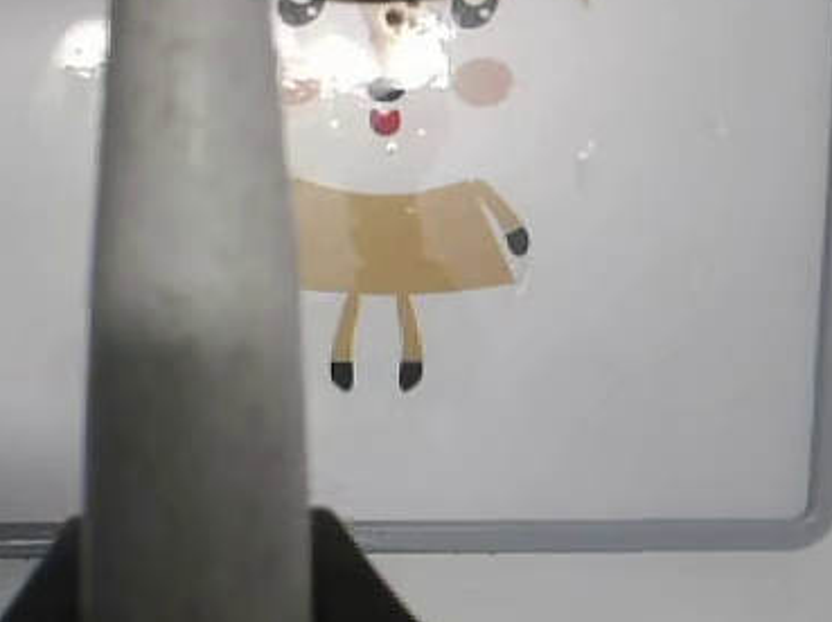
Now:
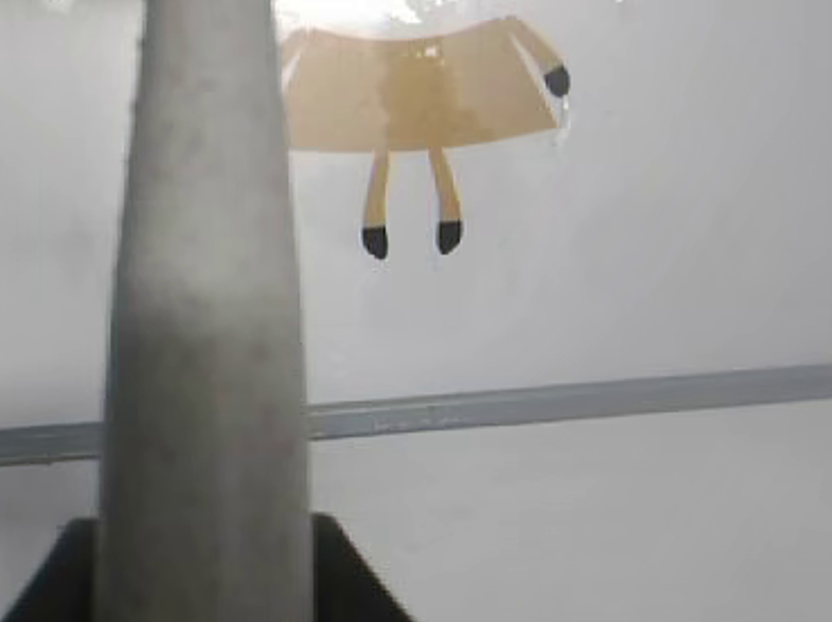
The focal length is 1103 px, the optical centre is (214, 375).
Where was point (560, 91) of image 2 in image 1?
[519, 250]
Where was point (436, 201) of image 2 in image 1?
[400, 342]
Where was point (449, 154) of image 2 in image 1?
[415, 300]
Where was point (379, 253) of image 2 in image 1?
[345, 386]
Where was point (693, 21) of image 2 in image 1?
[646, 197]
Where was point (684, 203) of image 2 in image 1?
[630, 361]
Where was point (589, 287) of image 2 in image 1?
[538, 431]
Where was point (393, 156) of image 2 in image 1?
[363, 298]
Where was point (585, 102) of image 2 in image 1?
[540, 264]
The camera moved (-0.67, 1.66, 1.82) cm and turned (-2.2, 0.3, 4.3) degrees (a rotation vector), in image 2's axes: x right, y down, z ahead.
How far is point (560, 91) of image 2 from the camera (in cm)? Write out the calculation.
In image 1: (519, 250)
Lens distortion: small
Corrected for the turn = (519, 250) rotated by (2.2, -0.3, -4.3) degrees = (503, 185)
Parallax in y = 185 - 91 = 94 px
Pixels from centre = 185 - 375 = -190 px
Depth = (focal length · move down - pixels from centre · move ahead) / parallax = (1103 · 1.66 - (-190) · 1.82) / 94 = (1830.98 - (-345.8)) / 94 = 2176.78 / 94 = 23.2 cm
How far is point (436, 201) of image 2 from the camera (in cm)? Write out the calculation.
In image 1: (400, 342)
Lens distortion: small
Corrected for the turn = (400, 342) rotated by (2.2, -0.3, -4.3) degrees = (390, 286)
Parallax in y = 286 - 201 = 85 px
Pixels from centre = 286 - 375 = -89 px
Depth = (focal length · move down - pixels from centre · move ahead) / parallax = (1103 · 1.66 - (-89) · 1.82) / 85 = (1830.98 - (-161.98)) / 85 = 1992.96 / 85 = 23.4 cm
